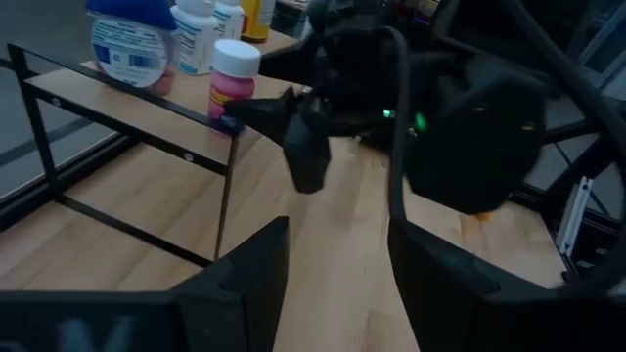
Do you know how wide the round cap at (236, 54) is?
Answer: Roughly 3.7cm.
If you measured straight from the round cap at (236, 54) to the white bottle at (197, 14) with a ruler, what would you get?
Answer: They're about 12.3cm apart.
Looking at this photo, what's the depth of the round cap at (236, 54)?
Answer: It's roughly 25.5cm from the lens.
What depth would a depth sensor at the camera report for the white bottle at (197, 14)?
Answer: Its depth is about 33.2cm.
